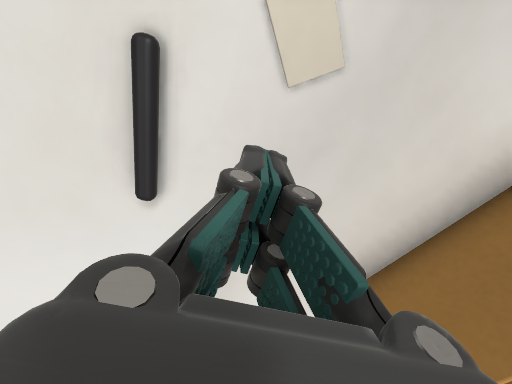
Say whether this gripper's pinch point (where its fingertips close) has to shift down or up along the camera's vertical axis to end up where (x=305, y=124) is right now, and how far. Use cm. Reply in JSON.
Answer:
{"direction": "up", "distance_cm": 6.0}

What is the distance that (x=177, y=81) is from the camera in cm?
17.9

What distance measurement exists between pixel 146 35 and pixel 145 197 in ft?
0.400

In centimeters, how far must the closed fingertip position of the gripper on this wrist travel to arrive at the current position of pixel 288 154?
9.1

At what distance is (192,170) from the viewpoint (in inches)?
8.35

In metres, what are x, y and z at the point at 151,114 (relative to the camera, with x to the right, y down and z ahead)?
(-0.078, -0.058, 0.176)

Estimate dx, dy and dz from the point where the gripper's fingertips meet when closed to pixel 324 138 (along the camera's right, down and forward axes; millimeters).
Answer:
(60, -50, 72)

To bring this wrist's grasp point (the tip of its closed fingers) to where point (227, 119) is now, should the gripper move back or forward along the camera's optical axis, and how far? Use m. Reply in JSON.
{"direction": "forward", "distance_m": 0.063}

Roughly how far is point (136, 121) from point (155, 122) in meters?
0.013

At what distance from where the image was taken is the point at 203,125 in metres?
0.194

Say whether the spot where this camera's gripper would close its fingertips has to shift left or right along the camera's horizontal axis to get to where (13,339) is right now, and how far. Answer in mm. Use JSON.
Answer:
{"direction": "left", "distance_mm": 25}

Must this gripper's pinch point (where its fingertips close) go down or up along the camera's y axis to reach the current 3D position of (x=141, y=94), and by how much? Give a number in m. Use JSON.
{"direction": "up", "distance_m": 0.074}

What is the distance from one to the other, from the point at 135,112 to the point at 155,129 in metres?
0.018

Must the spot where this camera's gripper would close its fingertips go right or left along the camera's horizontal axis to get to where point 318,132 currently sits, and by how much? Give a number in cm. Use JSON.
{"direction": "right", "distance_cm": 5.4}

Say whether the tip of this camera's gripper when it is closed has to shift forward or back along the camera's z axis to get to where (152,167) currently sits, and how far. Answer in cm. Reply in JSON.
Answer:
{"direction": "forward", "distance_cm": 6.7}

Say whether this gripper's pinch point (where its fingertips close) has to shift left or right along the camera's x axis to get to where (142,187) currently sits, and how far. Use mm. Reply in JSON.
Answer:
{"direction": "left", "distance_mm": 96}

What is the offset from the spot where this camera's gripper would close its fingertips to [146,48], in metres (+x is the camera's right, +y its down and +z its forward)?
(-0.071, -0.099, 0.027)

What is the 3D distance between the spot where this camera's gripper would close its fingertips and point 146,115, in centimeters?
11.1

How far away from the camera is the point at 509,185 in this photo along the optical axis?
0.224 m

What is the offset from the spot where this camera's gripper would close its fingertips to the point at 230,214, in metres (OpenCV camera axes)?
(-0.005, 0.002, -0.065)
